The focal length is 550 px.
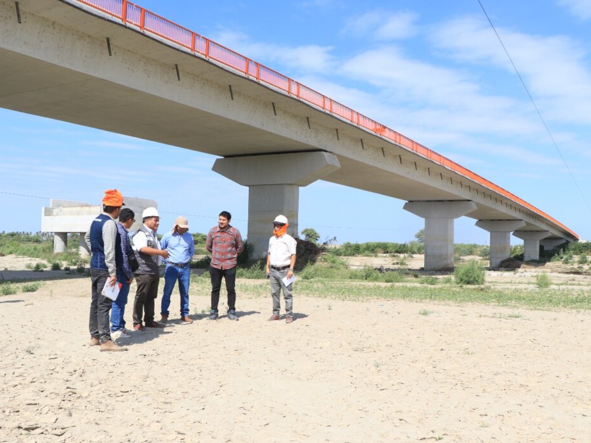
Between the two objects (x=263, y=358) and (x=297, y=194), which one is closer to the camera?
(x=263, y=358)

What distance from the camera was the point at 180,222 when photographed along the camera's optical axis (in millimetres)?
9193

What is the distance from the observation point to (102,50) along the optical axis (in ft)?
54.0

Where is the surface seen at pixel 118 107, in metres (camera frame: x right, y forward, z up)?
(-6.18, 19.41, 3.99)

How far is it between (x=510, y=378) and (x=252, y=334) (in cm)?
395

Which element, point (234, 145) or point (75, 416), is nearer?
point (75, 416)

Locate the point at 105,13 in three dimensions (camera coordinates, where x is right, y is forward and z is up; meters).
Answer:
(-5.16, 15.21, 5.69)

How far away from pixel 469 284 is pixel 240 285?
31.8 ft

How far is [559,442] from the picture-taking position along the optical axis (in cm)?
441

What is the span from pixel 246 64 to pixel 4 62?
25.9 feet

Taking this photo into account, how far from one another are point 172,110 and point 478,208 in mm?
38543

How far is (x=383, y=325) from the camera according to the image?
984 cm

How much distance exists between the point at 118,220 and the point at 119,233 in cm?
102

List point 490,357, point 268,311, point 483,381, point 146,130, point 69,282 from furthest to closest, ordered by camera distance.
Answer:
point 146,130 → point 69,282 → point 268,311 → point 490,357 → point 483,381

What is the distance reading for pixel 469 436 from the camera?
453 cm

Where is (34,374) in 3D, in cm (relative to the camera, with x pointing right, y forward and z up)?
(-266, 569, -156)

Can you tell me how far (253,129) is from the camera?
2278 cm

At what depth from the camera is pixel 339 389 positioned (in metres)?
5.79

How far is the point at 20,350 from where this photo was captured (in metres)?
6.70

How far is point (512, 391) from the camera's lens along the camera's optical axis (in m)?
5.76

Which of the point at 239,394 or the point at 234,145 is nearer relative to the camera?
the point at 239,394

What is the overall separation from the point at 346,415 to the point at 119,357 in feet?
10.1

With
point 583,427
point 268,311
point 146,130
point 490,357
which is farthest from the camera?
point 146,130
